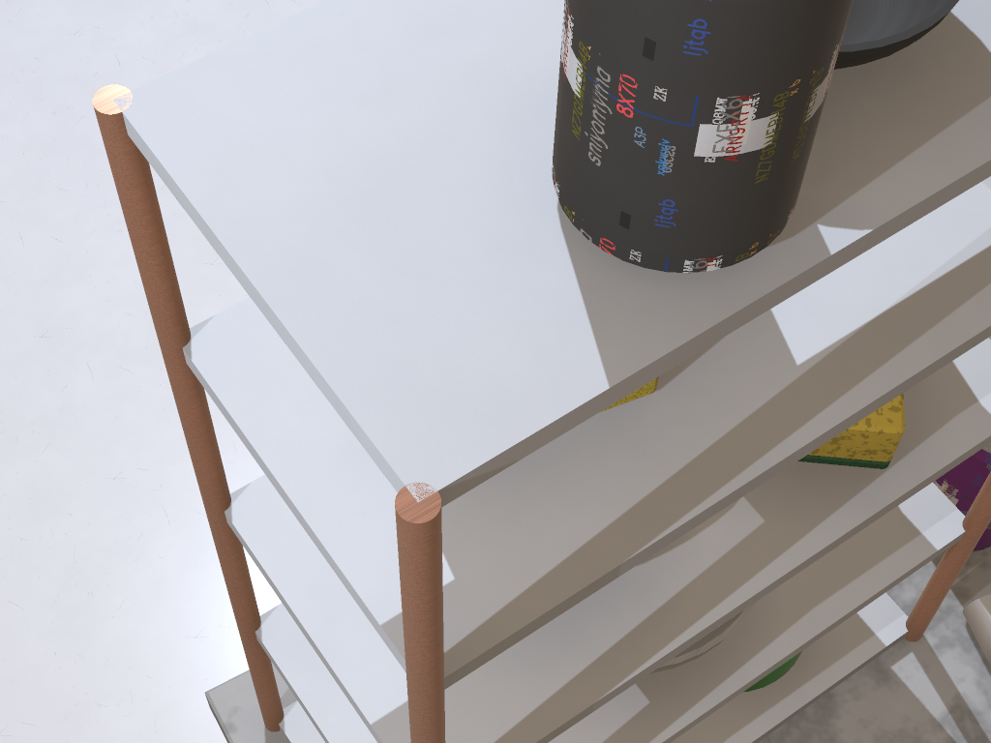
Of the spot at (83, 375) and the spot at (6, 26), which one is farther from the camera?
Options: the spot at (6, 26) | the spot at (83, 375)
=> the spot at (6, 26)
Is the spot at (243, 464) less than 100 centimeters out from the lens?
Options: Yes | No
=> No
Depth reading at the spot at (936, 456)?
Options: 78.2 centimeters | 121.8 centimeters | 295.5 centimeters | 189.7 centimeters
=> 78.2 centimeters
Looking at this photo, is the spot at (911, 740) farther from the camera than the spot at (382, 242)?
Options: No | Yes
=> Yes
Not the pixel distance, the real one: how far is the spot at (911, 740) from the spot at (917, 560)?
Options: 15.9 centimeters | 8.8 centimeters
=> 15.9 centimeters
